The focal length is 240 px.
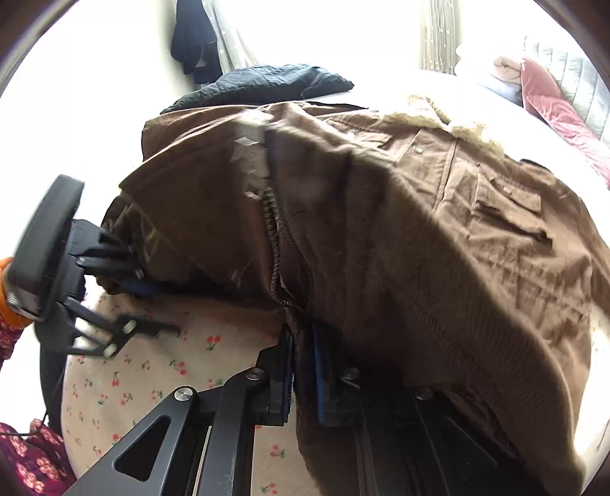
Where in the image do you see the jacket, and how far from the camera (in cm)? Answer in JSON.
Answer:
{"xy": [381, 228], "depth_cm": 8.2}

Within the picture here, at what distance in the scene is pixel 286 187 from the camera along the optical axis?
0.311 feet

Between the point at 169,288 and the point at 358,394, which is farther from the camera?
the point at 169,288

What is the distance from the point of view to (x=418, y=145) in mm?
259

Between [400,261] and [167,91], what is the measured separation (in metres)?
2.005

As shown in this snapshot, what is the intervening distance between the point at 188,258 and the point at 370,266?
0.116 meters

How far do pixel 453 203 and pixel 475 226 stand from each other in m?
0.033

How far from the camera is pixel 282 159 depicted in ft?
0.304

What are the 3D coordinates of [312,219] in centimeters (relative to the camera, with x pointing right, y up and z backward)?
(0.3, 1.9, -9.4)

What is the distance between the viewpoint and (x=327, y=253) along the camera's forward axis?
98 millimetres

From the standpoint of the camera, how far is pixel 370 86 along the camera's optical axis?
0.576 m

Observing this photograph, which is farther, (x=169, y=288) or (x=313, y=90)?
(x=313, y=90)

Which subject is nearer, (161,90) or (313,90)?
(313,90)

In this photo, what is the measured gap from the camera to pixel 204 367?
14.7cm

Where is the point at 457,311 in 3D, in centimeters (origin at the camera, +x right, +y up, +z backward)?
(5.2, -1.5, -6.8)

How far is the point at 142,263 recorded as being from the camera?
0.530 feet

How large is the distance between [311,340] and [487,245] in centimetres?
17.4

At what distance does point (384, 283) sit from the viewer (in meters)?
0.087
